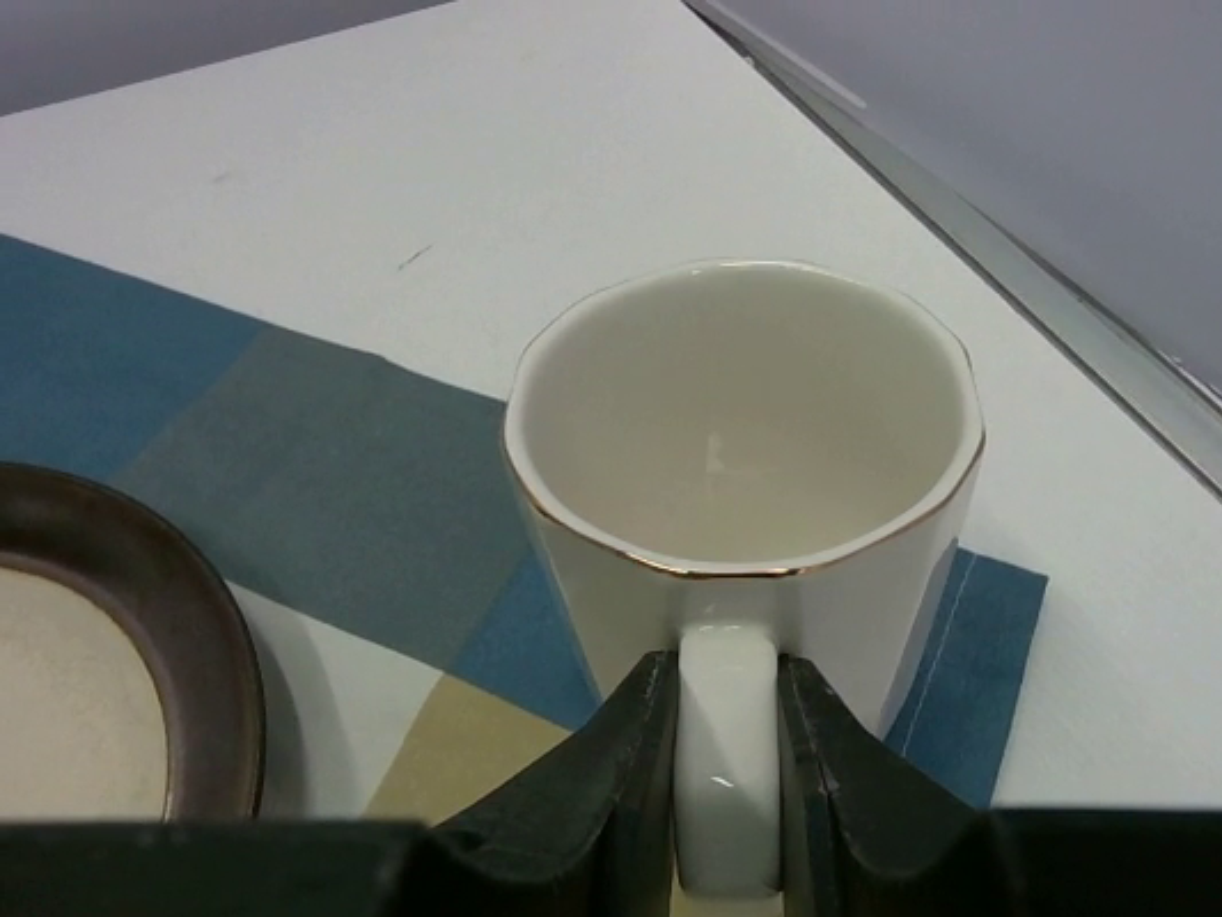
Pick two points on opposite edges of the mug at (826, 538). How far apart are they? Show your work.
Real size ≈ 7.5 cm
Opposite edges: (578, 636), (973, 481)
Size in the image = √((973 - 578)² + (636 - 481)²) = 424 px
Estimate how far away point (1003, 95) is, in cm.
36.8
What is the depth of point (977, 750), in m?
0.239
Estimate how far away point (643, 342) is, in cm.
17.7
